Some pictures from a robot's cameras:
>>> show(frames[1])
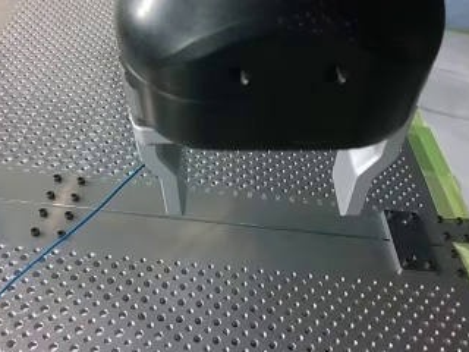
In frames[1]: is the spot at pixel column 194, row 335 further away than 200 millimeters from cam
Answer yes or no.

Yes

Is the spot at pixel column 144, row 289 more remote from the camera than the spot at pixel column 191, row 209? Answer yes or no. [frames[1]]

No

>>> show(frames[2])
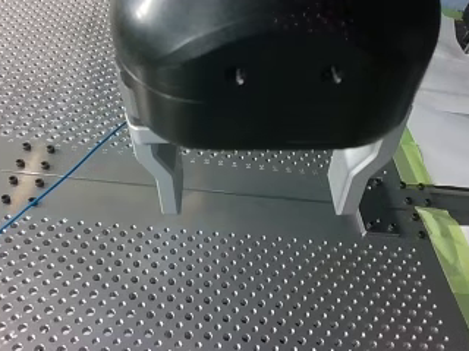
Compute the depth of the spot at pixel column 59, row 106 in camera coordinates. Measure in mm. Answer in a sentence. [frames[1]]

The depth of the spot at pixel column 59, row 106 is 693 millimeters.

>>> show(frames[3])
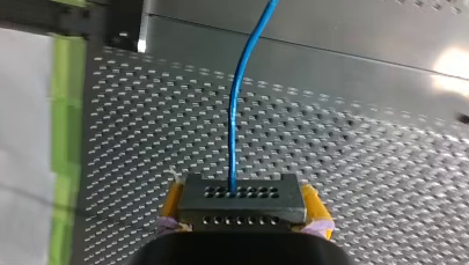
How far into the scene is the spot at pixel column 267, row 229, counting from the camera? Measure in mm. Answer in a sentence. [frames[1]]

The scene depth at the spot at pixel column 267, row 229 is 577 millimeters.

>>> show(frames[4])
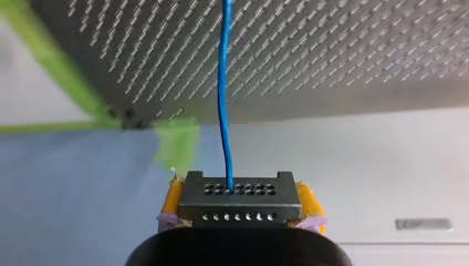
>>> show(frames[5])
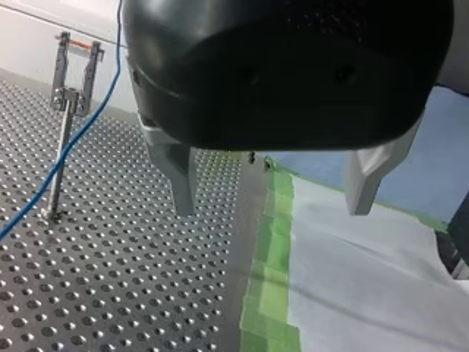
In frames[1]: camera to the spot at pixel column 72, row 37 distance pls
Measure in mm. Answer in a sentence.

In camera coordinates, the spot at pixel column 72, row 37 has a depth of 840 millimeters.

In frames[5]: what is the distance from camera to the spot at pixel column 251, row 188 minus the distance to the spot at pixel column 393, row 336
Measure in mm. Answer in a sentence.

Seen from the camera, the spot at pixel column 251, row 188 lies further off than the spot at pixel column 393, row 336 by about 215 millimeters.

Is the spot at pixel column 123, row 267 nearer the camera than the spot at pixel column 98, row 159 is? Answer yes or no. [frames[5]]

Yes

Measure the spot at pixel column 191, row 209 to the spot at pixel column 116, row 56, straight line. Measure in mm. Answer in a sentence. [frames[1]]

The spot at pixel column 191, row 209 and the spot at pixel column 116, row 56 sit about 383 millimeters from each other.

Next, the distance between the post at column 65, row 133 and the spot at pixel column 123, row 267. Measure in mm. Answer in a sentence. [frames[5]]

The distance from the post at column 65, row 133 to the spot at pixel column 123, row 267 is 127 millimeters.

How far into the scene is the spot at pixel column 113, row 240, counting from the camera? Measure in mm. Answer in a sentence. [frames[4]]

The camera is separated from the spot at pixel column 113, row 240 by 783 millimeters.

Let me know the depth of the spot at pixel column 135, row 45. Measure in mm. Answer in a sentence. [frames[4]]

The range from the camera to the spot at pixel column 135, row 45 is 374 millimeters.

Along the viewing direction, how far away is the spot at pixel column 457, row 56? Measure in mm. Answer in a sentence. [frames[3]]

The range from the camera to the spot at pixel column 457, row 56 is 395 millimeters.

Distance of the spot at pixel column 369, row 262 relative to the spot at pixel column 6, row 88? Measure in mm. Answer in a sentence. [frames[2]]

A straight line from the spot at pixel column 6, row 88 to the spot at pixel column 369, row 262 would be 562 millimeters long.

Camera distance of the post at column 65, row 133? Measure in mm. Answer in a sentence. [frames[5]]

From where the picture was taken, the post at column 65, row 133 is about 391 millimeters away.

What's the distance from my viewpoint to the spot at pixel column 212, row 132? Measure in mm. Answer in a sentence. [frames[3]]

The spot at pixel column 212, row 132 appears at a camera distance of 484 millimeters.

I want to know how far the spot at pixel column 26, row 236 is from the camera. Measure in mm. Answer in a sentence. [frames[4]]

Looking through the camera, the spot at pixel column 26, row 236 is about 755 millimeters away.

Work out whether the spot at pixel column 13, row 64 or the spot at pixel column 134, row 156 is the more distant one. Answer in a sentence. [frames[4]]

Comparing the spot at pixel column 13, row 64 with the spot at pixel column 134, row 156, the object at greater depth is the spot at pixel column 134, row 156.

